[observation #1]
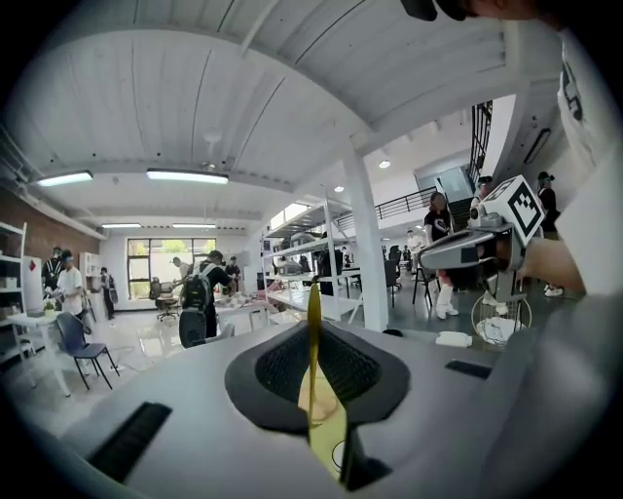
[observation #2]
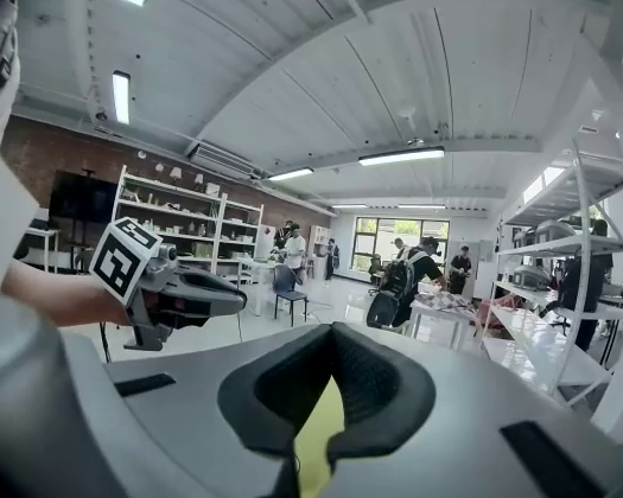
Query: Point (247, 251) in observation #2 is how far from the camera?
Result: Point (247, 251) in observation #2 sits about 4.47m away.
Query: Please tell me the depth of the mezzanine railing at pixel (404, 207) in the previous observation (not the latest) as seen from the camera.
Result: Around 6.64m.
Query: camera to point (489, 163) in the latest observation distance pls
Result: Close to 1.88m.
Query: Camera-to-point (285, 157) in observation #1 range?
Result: The camera is 2.18m from point (285, 157) in observation #1.
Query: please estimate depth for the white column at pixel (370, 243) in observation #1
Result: The white column at pixel (370, 243) in observation #1 sits about 1.69m away.
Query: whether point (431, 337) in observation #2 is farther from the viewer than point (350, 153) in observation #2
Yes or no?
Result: no
